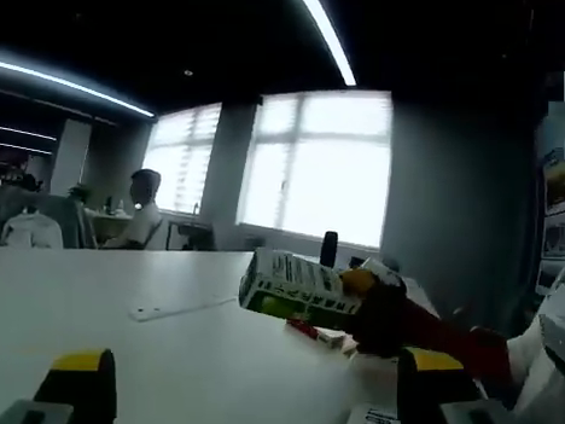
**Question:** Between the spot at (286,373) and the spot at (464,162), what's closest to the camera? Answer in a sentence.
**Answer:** The spot at (286,373) is closest.

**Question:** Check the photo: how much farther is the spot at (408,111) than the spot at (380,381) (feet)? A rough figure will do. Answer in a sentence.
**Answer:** That's about 7 ft.

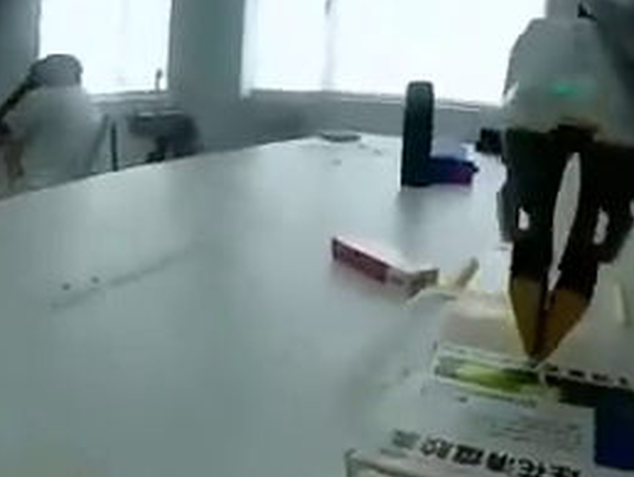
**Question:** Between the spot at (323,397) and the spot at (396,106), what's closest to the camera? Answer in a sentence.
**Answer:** The spot at (323,397) is closest.

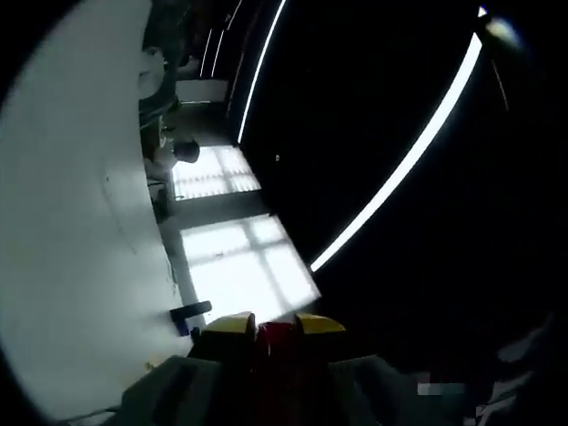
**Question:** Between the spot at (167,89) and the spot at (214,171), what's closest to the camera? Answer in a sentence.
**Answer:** The spot at (167,89) is closest.

